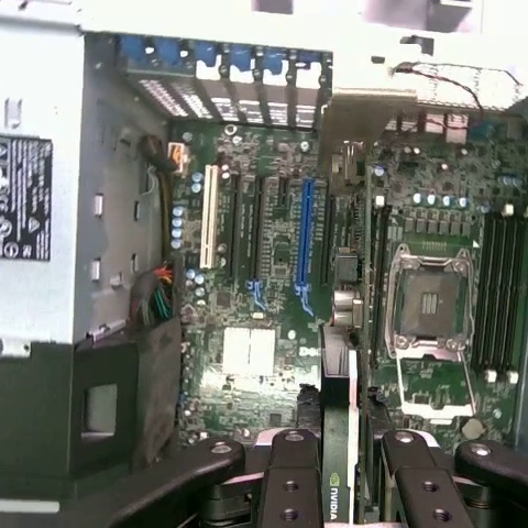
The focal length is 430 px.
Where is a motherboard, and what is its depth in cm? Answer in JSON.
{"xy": [266, 241], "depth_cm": 37.8}
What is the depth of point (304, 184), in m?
0.37
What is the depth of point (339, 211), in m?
0.38
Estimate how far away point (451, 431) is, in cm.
39.9
